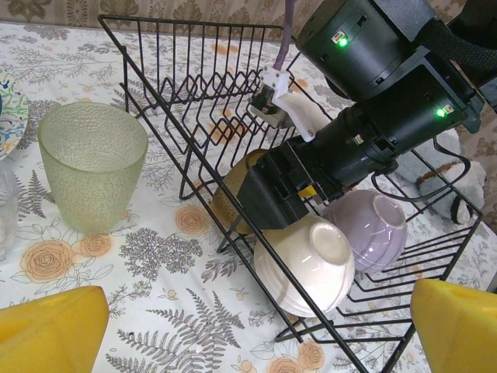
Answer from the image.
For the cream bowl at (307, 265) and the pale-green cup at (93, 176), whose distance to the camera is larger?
cream bowl
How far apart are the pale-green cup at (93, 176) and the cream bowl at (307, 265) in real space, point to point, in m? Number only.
0.203
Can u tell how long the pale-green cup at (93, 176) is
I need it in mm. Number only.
114
